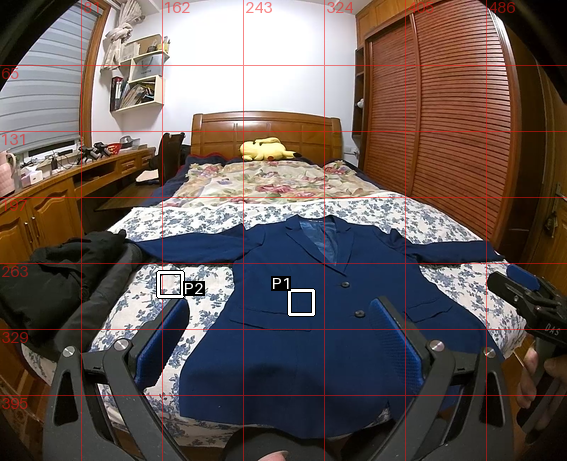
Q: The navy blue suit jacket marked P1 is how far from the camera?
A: ~37.6 cm.
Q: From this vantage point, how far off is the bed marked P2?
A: ~42.5 cm.
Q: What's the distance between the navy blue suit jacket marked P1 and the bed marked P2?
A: ~28.0 cm.
